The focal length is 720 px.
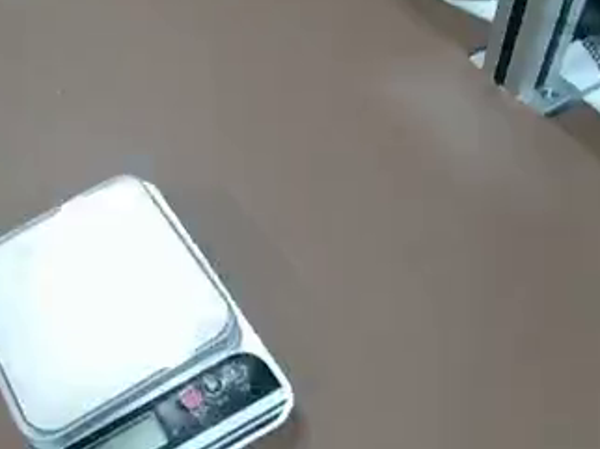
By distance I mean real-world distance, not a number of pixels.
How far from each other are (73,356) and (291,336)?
0.134m

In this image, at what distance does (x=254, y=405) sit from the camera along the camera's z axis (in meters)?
0.401

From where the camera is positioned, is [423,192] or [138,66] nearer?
[423,192]

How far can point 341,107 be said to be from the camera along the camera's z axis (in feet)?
1.840

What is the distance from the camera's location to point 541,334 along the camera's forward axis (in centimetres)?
45.0

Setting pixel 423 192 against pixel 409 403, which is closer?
pixel 409 403

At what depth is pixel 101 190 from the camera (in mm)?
473

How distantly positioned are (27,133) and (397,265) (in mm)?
308

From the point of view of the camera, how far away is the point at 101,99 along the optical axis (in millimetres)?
576

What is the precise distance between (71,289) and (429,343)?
0.219 meters

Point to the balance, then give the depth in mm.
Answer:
(116, 345), 409 mm

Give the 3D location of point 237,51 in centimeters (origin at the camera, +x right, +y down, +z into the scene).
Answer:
(-5.3, -14.4, 60.2)

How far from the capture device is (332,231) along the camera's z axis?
0.495 meters

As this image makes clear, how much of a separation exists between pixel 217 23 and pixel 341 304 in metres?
0.293

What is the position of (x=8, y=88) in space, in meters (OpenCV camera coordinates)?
(-0.248, -0.117, 0.589)

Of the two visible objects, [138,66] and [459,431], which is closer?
[459,431]

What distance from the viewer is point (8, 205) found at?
51.7cm

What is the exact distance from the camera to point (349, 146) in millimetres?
537
